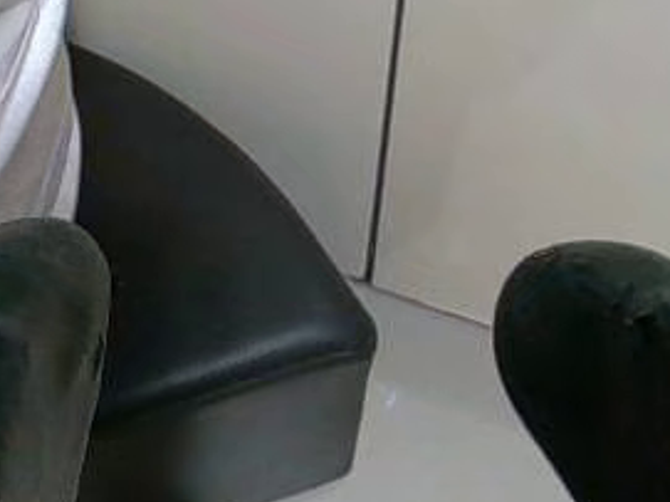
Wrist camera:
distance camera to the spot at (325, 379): 57 cm
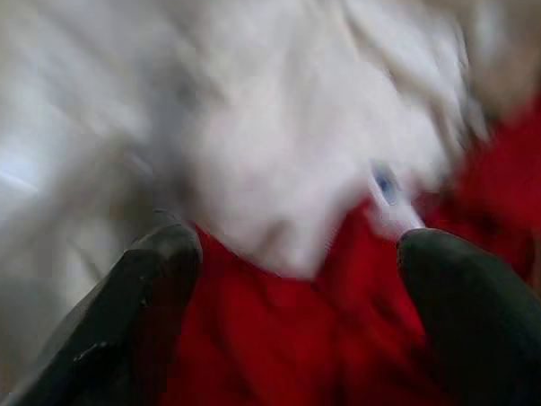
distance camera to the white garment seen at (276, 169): 17 cm
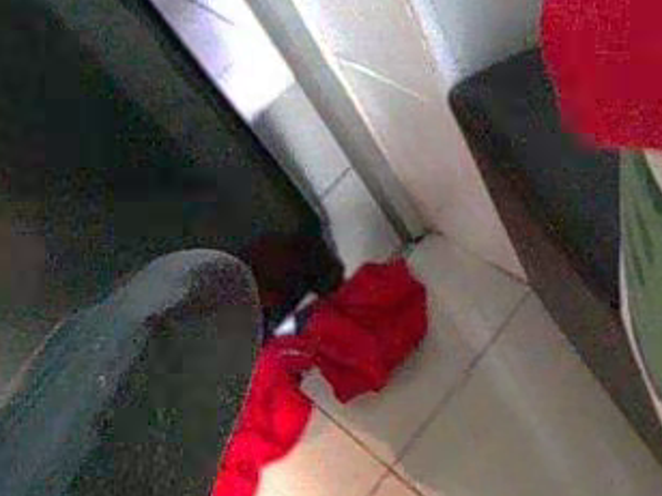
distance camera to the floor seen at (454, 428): 81 cm
